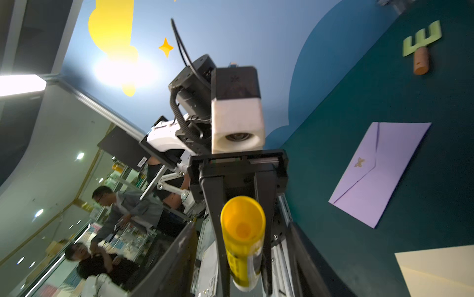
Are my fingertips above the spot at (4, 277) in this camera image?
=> Yes.
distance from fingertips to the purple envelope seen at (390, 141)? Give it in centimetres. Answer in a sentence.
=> Distance is 41.5 cm.
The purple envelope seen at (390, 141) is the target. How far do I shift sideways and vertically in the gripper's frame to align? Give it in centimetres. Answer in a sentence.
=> Shift 32.0 cm right and 7.6 cm down.
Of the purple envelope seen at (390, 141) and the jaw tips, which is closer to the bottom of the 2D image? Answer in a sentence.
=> The jaw tips are nearer the bottom of the 2D image than the purple envelope seen at (390, 141).
